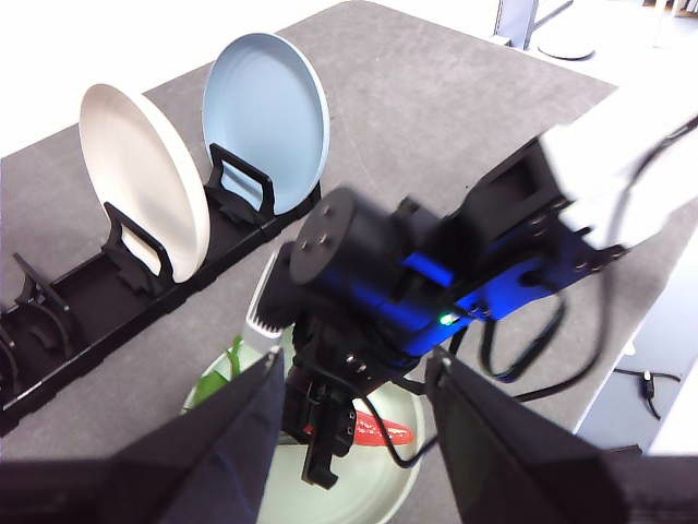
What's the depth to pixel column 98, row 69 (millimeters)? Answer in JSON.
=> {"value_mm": 765}
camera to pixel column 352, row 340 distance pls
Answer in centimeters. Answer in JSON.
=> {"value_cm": 28.0}
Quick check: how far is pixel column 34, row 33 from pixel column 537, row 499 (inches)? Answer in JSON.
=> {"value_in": 32.8}
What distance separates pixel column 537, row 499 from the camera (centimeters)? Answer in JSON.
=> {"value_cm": 7.2}
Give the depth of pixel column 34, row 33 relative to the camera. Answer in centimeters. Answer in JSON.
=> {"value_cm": 67.0}
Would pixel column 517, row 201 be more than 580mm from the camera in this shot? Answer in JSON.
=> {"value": false}
